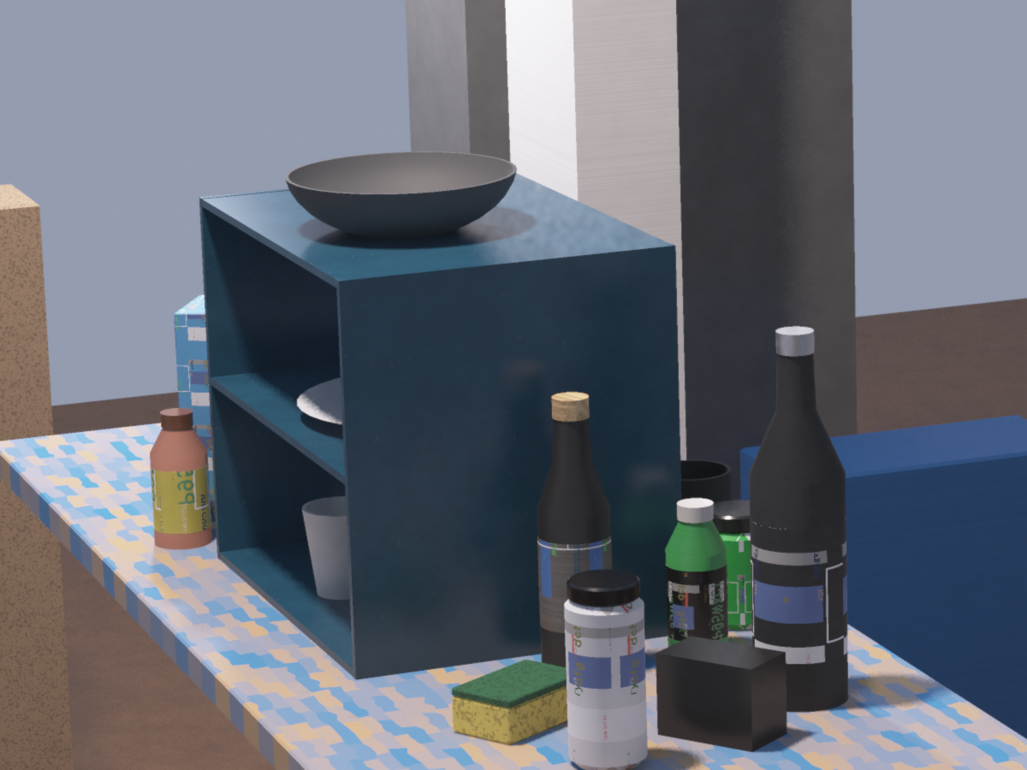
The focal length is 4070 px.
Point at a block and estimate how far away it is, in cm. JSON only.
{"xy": [721, 693], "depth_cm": 313.4}
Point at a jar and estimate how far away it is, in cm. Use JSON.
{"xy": [605, 670], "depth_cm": 306.9}
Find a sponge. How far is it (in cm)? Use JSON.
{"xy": [512, 702], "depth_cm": 315.6}
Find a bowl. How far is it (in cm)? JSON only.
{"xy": [401, 173], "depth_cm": 354.5}
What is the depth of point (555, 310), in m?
3.334
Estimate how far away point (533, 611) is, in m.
3.384
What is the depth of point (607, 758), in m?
3.085
